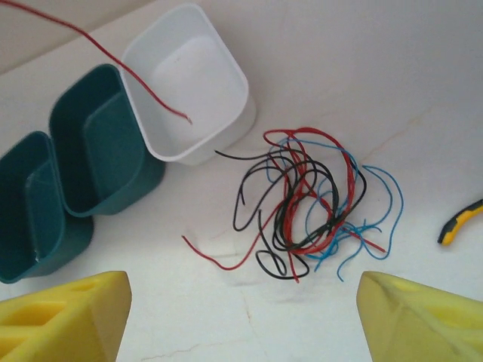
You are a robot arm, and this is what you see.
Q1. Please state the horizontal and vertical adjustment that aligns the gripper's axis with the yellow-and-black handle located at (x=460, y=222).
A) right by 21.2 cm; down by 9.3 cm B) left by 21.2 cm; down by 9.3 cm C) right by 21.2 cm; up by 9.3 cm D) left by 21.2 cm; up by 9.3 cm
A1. A

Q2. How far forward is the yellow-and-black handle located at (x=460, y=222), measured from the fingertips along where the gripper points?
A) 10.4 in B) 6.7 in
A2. B

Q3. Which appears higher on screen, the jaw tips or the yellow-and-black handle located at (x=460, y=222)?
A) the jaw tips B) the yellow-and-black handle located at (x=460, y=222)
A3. B

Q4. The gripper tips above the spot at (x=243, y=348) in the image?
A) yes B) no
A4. A

